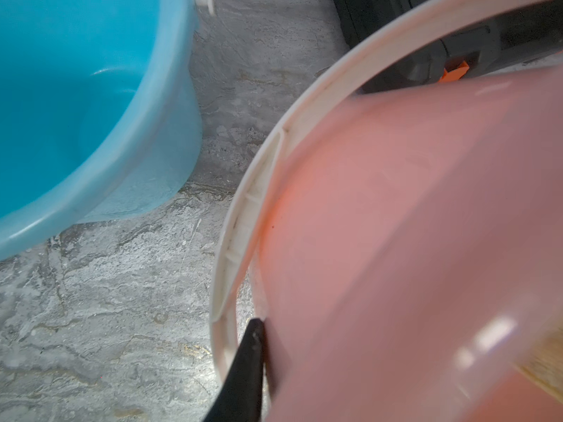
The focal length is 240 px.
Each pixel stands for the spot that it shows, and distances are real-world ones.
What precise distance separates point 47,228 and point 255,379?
96 millimetres

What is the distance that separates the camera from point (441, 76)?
245 millimetres

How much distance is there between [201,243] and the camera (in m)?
0.265

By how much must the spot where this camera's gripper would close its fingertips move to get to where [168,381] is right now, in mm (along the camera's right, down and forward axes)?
(-117, 119, 155)

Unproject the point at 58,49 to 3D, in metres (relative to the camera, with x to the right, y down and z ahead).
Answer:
(-0.208, -0.141, 0.212)

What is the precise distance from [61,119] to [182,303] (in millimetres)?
221

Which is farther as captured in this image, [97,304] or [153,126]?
[97,304]

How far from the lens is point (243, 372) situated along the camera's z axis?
72 millimetres

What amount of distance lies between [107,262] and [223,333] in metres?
0.204

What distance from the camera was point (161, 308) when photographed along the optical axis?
0.257 meters

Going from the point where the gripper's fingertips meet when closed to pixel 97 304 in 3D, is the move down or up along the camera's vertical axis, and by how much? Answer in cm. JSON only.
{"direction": "down", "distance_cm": 4.5}

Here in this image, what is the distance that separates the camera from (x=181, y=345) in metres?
0.256

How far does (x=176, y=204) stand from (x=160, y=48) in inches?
7.47

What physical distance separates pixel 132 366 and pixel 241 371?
0.823 feet

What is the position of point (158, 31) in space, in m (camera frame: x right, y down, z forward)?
(-0.051, -0.070, 0.095)

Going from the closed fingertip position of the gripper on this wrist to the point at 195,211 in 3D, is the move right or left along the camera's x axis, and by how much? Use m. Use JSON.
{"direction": "left", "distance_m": 0.095}

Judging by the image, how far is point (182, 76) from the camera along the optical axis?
10.5 centimetres

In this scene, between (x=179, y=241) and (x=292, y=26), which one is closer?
(x=179, y=241)

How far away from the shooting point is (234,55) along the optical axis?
27.9cm

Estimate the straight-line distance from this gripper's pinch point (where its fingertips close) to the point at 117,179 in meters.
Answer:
0.090

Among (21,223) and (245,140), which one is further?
(245,140)

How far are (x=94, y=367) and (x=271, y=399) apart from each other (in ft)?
0.893

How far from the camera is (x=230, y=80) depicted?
10.93 inches

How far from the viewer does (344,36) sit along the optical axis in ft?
0.929

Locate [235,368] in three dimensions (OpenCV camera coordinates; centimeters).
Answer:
(-1.4, 4.5, 7.4)
